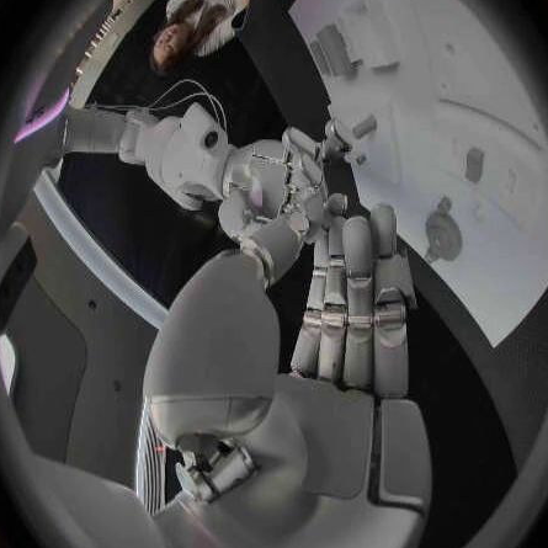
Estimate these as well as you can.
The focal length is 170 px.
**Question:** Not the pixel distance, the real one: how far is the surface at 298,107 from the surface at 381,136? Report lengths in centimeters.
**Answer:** 30.1

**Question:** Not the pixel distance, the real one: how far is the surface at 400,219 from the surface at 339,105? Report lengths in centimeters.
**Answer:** 19.2

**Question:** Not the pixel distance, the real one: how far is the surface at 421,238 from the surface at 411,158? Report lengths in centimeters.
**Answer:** 11.3

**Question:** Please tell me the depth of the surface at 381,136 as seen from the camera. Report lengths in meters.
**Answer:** 0.165

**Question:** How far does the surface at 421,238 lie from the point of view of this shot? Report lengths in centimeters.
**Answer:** 20.3

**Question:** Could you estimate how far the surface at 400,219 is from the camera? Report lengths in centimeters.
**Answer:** 24.2

